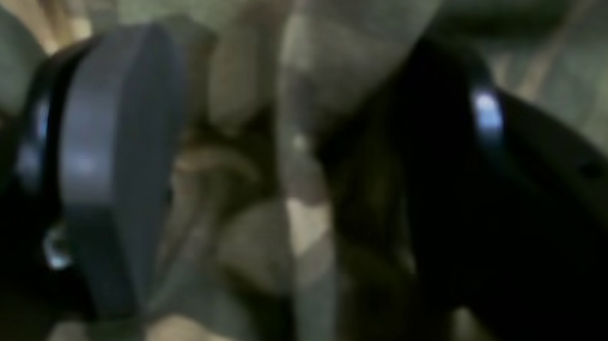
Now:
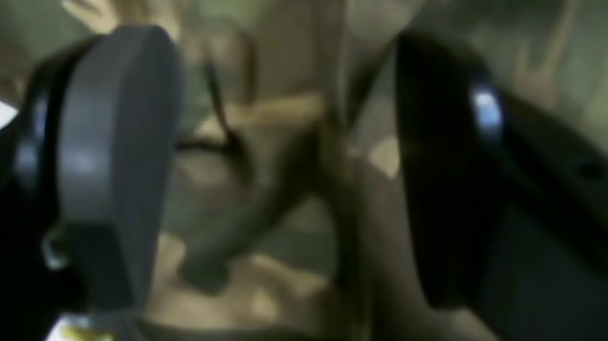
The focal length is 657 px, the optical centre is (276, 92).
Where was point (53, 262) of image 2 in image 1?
on the gripper
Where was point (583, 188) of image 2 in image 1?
on the gripper
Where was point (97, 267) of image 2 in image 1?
on the gripper
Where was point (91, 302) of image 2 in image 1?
on the gripper
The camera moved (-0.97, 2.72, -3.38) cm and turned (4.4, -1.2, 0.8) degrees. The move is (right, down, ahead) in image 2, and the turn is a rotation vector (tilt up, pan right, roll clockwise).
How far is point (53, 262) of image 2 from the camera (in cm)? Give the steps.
Match in image 1: it moves with the camera, so can't triangulate
Depth ≈ 8.7 cm
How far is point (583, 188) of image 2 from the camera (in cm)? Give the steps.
Match in image 1: it moves with the camera, so can't triangulate
Depth ≈ 7.2 cm
